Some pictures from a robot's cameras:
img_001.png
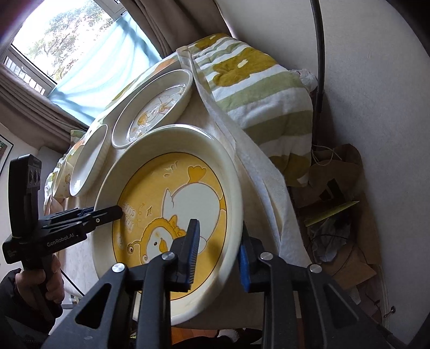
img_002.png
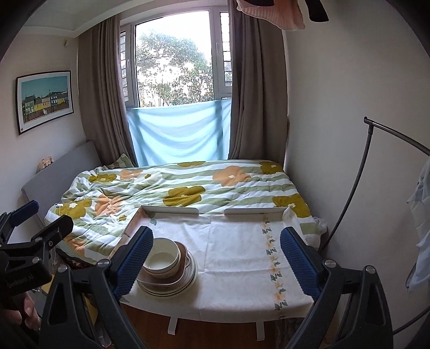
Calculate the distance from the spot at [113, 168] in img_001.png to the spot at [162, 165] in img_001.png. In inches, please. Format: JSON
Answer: {"result_in": 2.8}
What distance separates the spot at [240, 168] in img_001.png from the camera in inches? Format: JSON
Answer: {"result_in": 5.3}
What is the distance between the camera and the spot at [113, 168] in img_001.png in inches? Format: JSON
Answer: {"result_in": 7.0}
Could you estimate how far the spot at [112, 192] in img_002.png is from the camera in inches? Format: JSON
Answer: {"result_in": 41.8}
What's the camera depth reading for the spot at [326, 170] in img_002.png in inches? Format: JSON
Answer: {"result_in": 33.1}
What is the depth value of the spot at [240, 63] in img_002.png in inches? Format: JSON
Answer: {"result_in": 46.5}
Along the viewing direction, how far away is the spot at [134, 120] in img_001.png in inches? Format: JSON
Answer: {"result_in": 10.7}
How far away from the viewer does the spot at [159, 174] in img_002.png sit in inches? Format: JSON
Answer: {"result_in": 50.0}
